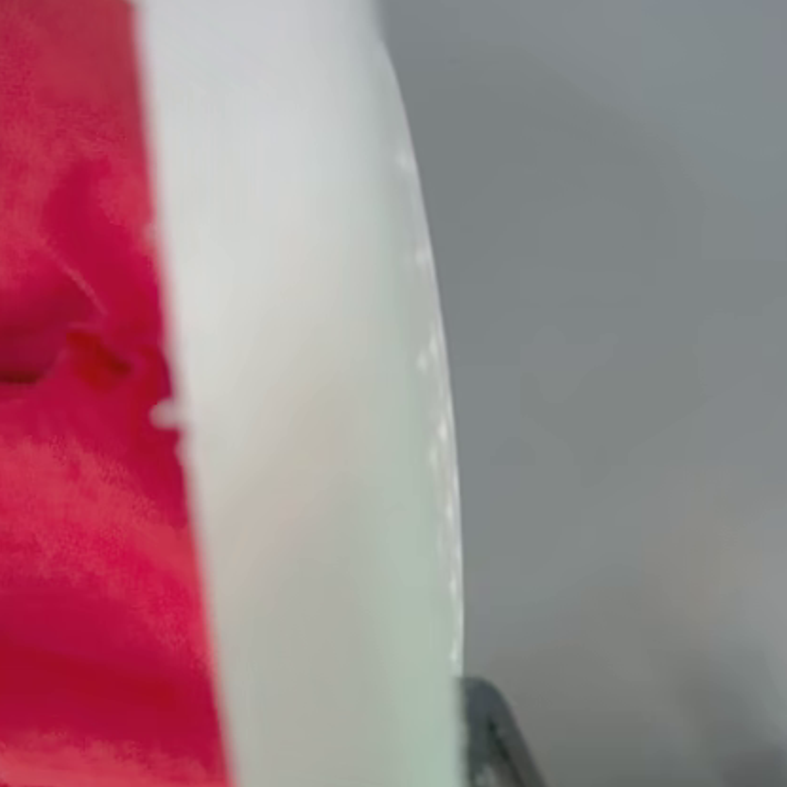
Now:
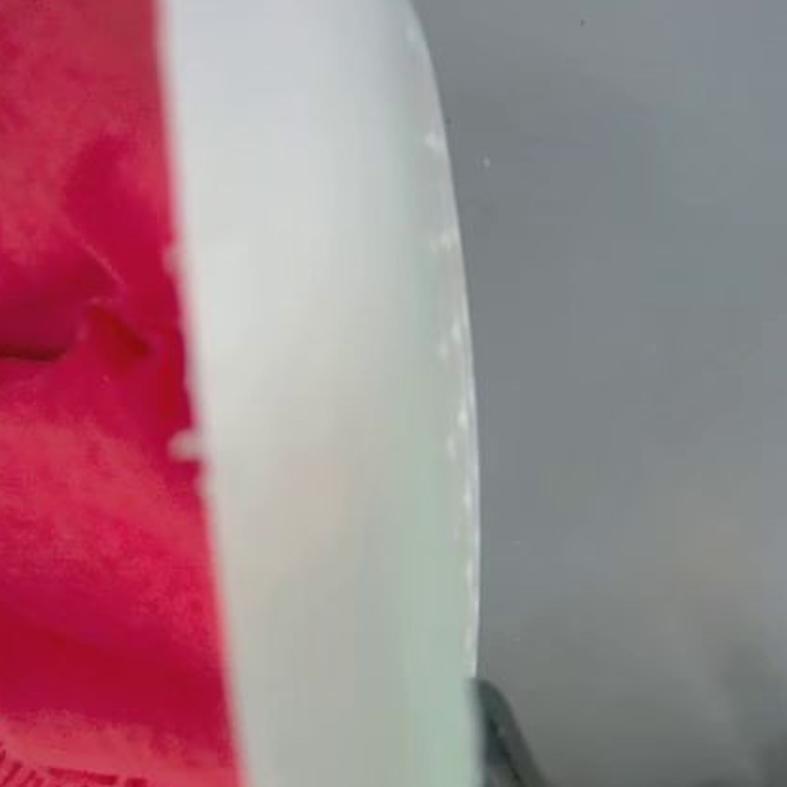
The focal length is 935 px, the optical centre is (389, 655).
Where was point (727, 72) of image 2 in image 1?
[606, 85]
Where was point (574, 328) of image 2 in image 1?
[484, 356]
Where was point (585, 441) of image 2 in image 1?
[509, 469]
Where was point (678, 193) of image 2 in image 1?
[572, 212]
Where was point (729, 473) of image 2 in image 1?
[658, 490]
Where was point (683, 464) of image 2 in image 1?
[611, 484]
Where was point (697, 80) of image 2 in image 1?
[577, 96]
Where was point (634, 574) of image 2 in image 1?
[575, 599]
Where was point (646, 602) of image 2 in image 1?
[590, 626]
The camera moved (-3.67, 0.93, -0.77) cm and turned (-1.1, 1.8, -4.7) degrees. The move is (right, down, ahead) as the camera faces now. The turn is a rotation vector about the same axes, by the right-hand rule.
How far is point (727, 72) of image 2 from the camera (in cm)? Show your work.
Match in image 1: (606, 85)
Lens distortion: too large to triangulate
Depth by eye ≈ 31.3 cm
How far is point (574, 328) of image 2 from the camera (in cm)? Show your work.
Match in image 1: (484, 356)
Lens distortion: small
Corrected for the turn = (484, 356) rotated by (1.1, -1.8, 4.7) degrees = (480, 345)
Disparity in x = 480 - 574 = -94 px
Pixels from centre = 480 - 389 = 91 px
Depth = (focal length · move right - pixels from centre · move ahead) / disparity = (935 · (-3.67) - 91 · (-0.77)) / (-94) = (-3431.45 - (-70.07)) / (-94) = -3361.38 / (-94) = 35.8 cm
